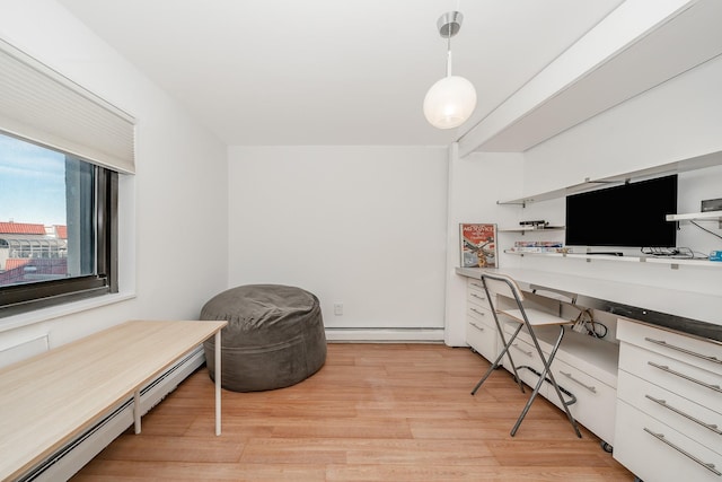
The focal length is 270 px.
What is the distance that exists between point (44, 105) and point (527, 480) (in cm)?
298

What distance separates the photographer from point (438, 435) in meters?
1.67

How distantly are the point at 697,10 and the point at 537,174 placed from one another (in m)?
1.78

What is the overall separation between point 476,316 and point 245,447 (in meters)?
2.29

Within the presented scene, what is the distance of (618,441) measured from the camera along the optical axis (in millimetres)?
1399

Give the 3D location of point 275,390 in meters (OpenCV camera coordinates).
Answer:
(-0.67, 1.17, 2.14)

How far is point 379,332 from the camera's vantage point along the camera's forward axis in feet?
10.5

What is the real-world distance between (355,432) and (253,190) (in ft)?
8.75

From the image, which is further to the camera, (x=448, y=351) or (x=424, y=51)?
(x=448, y=351)

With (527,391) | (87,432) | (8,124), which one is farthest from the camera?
(527,391)

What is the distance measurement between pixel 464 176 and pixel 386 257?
128 centimetres

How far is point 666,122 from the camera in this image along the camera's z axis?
1.70 metres

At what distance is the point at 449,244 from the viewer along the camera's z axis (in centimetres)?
307

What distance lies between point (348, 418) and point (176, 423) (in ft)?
3.63

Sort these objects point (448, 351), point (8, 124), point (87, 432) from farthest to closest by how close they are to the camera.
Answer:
1. point (448, 351)
2. point (87, 432)
3. point (8, 124)

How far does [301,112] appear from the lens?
2.41 metres

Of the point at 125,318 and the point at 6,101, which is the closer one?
the point at 6,101

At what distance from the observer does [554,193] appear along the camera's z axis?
7.82 ft

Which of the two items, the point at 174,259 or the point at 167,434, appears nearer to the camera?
the point at 167,434

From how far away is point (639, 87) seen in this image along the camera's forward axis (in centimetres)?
173

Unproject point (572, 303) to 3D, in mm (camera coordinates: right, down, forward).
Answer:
(1246, 366, 1604)

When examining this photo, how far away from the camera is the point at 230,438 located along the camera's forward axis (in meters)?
1.63

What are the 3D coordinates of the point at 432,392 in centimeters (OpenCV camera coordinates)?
(56, 119, 214)
